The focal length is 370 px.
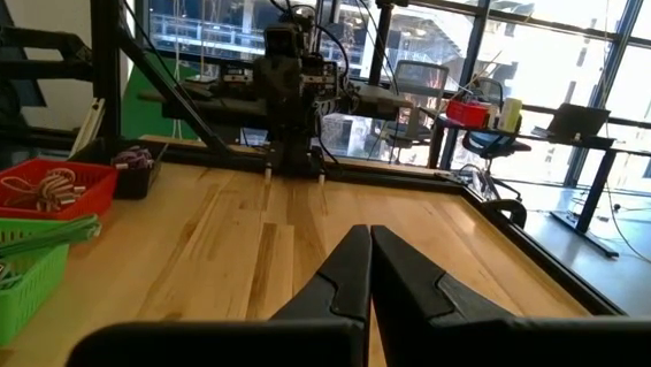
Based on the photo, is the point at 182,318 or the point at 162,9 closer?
the point at 182,318

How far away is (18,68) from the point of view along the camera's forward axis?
2.370ft

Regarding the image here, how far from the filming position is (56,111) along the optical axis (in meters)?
3.039

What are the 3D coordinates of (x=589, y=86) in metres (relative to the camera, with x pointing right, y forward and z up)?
(2.570, 3.491, 0.941)

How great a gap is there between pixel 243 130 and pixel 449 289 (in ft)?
3.574

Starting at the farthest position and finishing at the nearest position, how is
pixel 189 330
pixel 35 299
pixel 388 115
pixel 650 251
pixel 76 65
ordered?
pixel 650 251, pixel 388 115, pixel 76 65, pixel 35 299, pixel 189 330

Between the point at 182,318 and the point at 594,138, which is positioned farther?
the point at 594,138

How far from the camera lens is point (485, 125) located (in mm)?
2358

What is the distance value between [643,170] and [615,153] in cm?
163.2

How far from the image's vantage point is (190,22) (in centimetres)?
316.5

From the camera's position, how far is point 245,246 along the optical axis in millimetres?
483

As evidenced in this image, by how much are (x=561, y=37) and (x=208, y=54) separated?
323.1 cm

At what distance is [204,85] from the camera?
46.76 inches

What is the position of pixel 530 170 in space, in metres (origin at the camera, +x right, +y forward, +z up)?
(2.072, 3.671, 0.128)

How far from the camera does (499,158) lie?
11.445 feet

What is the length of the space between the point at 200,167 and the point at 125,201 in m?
0.201

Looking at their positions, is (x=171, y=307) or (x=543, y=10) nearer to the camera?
(x=171, y=307)

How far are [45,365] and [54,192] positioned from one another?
0.173 metres

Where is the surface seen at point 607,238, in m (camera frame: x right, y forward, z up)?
(2.271, 2.901, -0.445)

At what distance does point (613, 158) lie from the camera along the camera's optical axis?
2.702 meters

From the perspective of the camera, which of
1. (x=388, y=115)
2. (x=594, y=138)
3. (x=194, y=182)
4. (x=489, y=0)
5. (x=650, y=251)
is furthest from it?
(x=489, y=0)

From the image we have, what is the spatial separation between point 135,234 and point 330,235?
0.257m

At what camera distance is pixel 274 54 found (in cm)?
58.9
